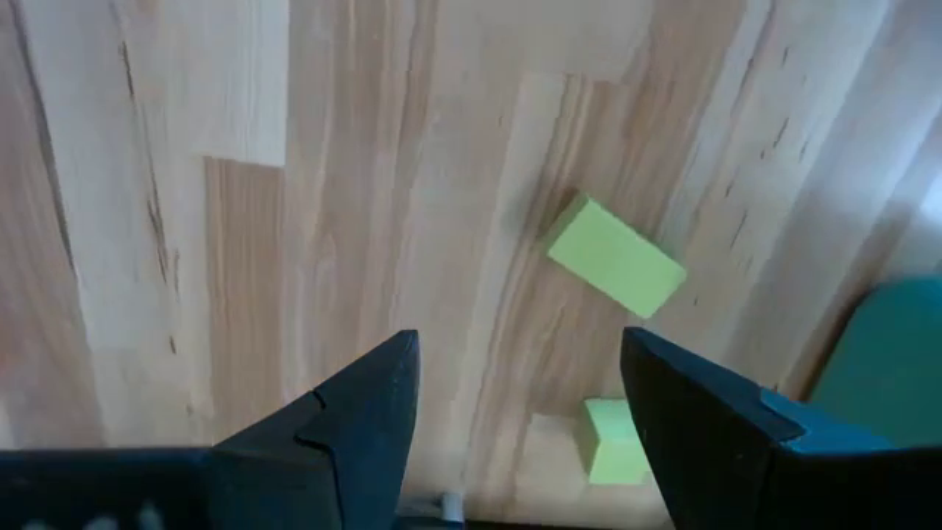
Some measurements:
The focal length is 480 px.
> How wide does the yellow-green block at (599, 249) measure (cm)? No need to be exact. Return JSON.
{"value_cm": 3}
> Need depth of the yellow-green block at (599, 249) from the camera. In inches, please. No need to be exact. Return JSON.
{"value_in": 8}
